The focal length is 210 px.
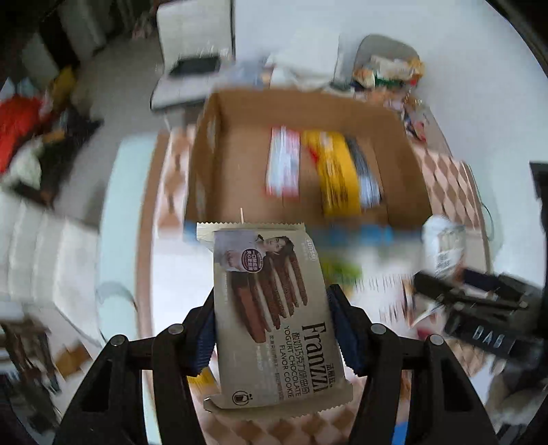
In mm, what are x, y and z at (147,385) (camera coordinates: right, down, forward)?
(-212, 252, 230)

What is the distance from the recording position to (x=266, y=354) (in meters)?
0.087

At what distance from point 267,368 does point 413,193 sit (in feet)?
1.010

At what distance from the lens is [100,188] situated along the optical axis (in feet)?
3.221

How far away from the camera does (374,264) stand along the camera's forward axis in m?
0.326

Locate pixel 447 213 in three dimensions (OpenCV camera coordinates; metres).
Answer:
(0.407, -0.046, 0.373)

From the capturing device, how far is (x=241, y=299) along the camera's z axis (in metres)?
0.101

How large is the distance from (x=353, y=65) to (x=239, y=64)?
1.759 ft

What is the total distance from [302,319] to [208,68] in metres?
1.092

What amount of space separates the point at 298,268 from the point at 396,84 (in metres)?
1.035

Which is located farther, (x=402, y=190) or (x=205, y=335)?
(x=402, y=190)

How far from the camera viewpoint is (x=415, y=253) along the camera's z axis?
1.113 ft

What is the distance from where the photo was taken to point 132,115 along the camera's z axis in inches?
44.73

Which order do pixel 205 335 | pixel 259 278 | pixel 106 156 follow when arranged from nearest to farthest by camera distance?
pixel 205 335, pixel 259 278, pixel 106 156

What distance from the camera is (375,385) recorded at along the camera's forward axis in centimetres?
4.8

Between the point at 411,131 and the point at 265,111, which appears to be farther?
the point at 411,131

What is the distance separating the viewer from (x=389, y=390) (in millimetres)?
44

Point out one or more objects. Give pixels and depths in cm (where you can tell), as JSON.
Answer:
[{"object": "open cardboard box", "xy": [212, 136], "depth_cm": 31.1}, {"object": "bin", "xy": [245, 154], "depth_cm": 34.4}, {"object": "white sofa", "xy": [41, 246]}, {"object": "worktop", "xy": [442, 177], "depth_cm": 39.8}]
